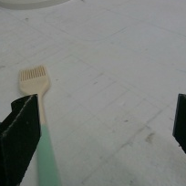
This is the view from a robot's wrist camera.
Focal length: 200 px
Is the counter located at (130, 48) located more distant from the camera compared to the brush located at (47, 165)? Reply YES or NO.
YES.
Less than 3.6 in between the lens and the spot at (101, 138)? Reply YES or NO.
NO.
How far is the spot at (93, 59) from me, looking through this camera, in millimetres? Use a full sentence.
The spot at (93, 59) has a depth from the camera of 248 mm.
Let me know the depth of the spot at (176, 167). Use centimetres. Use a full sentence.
Seen from the camera, the spot at (176, 167) lies at a depth of 14.2 cm.
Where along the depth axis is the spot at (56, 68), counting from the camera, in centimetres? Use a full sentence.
From where the picture was taken, the spot at (56, 68) is about 24.0 cm away.
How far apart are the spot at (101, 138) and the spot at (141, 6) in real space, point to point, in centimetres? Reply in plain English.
Straight-line distance, the spot at (101, 138) to the spot at (141, 6): 28.6 cm.
